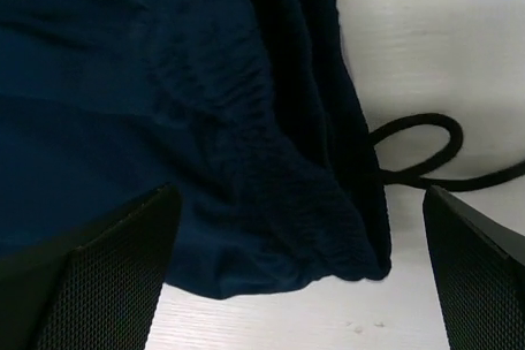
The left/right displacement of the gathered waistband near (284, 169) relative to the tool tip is 0.009 metres to the left.
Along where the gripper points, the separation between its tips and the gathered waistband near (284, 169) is 0.029 metres.
